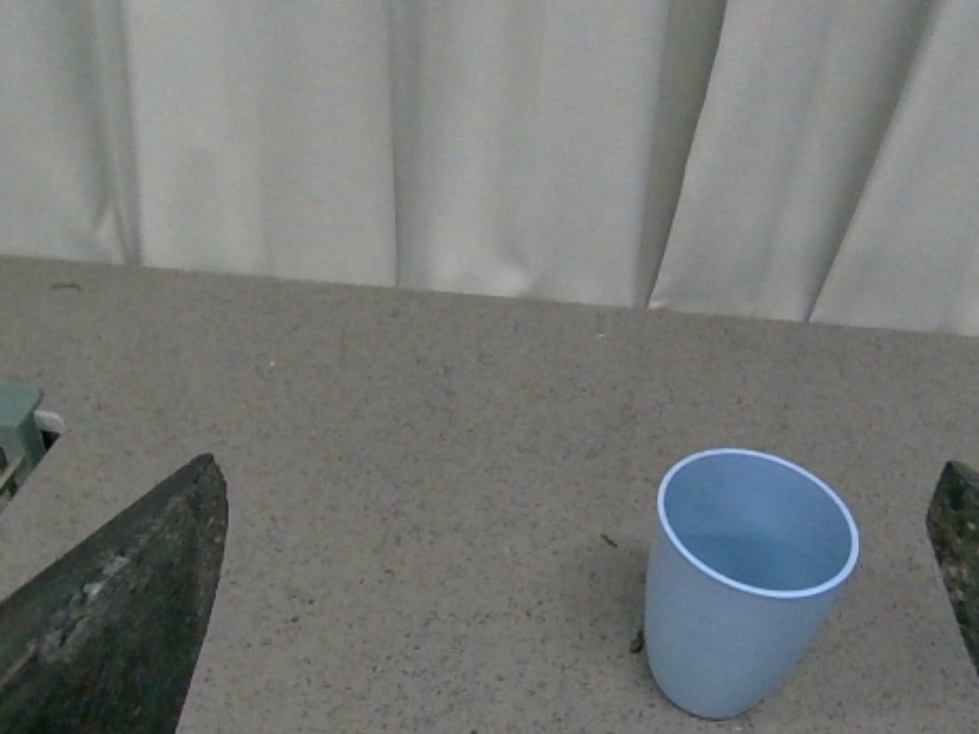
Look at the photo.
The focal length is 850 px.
Would the gripper have to move left or right to meet the cup?

right

Tell me whether the jaws would still fall short of the cup once pushed 0.1m along their axis.

yes

